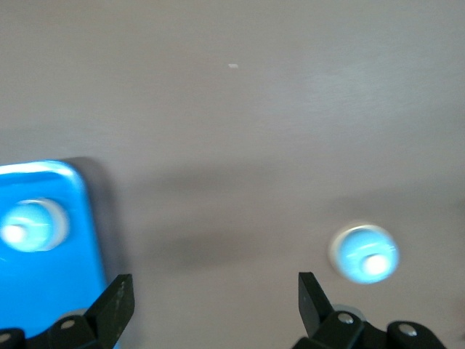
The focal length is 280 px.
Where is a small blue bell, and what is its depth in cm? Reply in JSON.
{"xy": [363, 253], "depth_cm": 28.7}
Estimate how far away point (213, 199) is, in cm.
32.7
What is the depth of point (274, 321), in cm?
34.0
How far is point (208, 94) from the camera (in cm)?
31.3
